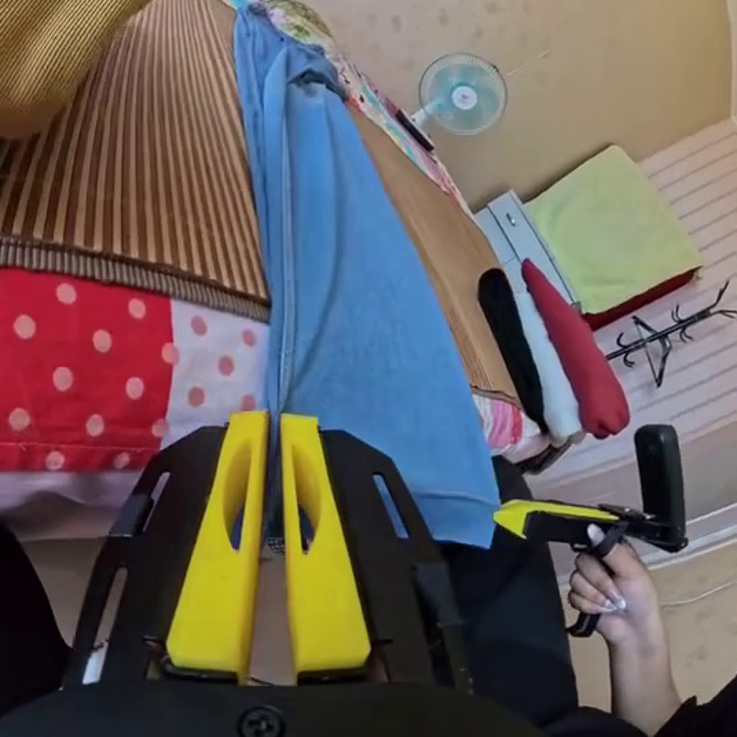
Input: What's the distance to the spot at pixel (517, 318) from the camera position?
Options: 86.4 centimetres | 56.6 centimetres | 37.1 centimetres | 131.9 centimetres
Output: 86.4 centimetres
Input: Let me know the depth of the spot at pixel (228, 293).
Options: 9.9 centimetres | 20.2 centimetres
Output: 20.2 centimetres
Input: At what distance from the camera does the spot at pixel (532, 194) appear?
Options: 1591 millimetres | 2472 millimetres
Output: 2472 millimetres
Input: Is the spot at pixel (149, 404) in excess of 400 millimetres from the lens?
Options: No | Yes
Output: No
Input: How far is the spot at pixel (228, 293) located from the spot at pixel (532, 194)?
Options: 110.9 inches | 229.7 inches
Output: 110.9 inches
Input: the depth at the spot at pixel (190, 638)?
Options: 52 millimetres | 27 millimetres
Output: 52 millimetres
